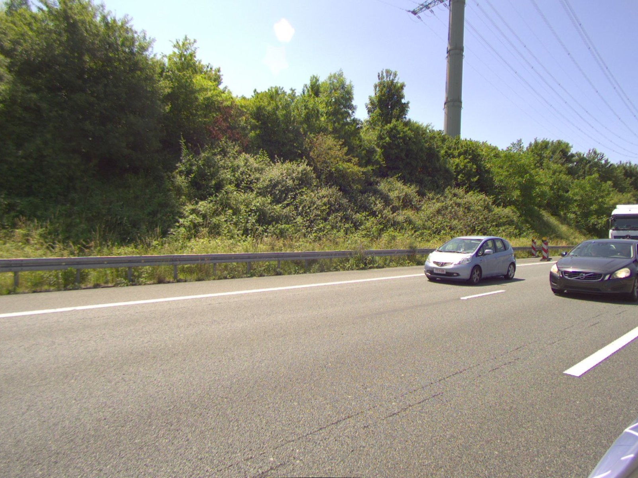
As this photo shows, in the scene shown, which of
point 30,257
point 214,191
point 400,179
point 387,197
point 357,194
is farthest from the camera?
point 400,179

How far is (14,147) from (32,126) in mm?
1534

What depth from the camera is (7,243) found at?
1212 cm

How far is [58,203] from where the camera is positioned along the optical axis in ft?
49.6

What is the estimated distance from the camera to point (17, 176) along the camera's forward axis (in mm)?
14525

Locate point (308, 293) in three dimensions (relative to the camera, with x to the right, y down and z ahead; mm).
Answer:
(-260, 1293, 9759)

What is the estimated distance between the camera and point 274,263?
15.1m

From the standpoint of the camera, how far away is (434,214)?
96.3ft

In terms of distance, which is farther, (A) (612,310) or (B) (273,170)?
(B) (273,170)

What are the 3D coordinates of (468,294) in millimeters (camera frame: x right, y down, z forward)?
(3754, 1329, 9920)

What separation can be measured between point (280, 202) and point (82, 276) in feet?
37.8

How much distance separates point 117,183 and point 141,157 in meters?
1.56

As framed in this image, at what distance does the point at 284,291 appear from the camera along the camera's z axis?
1001 cm

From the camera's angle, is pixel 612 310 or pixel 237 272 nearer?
pixel 612 310

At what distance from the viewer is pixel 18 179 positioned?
1449cm

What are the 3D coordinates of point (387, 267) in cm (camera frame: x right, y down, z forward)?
(312, 123, 1792)

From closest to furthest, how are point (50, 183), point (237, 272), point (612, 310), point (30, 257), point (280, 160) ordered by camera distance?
1. point (612, 310)
2. point (30, 257)
3. point (237, 272)
4. point (50, 183)
5. point (280, 160)

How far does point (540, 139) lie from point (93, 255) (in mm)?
71812

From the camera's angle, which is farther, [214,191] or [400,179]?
[400,179]

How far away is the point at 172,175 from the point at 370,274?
11322mm

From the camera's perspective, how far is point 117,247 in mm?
13909

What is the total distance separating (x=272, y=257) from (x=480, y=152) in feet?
111

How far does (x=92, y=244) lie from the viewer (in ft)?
44.3
